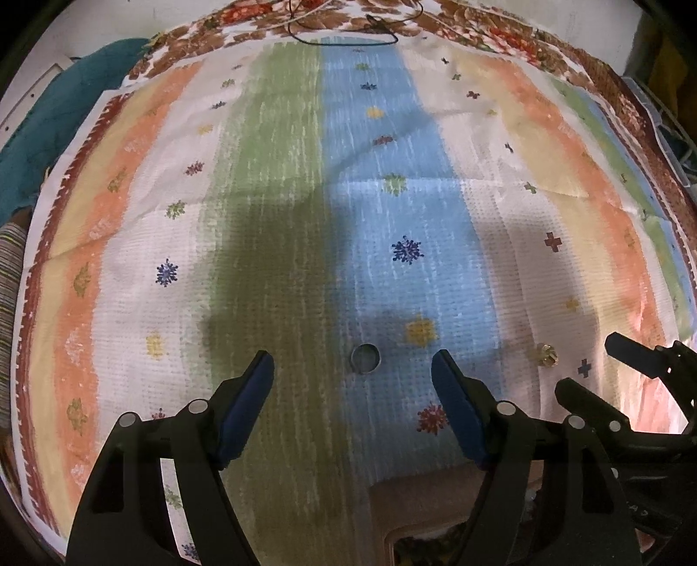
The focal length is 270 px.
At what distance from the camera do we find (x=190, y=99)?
0.847 feet

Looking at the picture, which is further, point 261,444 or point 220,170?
point 220,170

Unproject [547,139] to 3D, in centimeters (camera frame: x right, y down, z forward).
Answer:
(26.5, -20.2, 25.0)

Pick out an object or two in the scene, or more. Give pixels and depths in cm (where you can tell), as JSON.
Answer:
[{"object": "black cable", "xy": [344, 45]}, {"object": "striped cloth", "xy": [279, 217], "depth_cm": 19.6}, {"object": "dark silver ring", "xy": [364, 357]}, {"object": "gold ring", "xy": [546, 354]}]

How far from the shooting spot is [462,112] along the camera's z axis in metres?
0.242

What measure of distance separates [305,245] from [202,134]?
0.653ft

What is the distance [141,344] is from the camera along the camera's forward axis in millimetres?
153

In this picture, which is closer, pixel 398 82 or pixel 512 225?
pixel 512 225

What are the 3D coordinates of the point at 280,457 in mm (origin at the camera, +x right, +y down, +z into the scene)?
(-44, 104, 135)

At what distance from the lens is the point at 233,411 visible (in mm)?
77

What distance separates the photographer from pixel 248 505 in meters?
0.119

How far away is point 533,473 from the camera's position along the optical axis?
0.131m

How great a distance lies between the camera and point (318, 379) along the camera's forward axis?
15.6 centimetres

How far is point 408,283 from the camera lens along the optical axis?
0.181 m

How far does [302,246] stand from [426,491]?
191 millimetres

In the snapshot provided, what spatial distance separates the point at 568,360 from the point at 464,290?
0.370ft

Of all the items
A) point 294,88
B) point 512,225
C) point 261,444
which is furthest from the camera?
point 294,88

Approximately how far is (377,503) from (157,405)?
6.43 inches
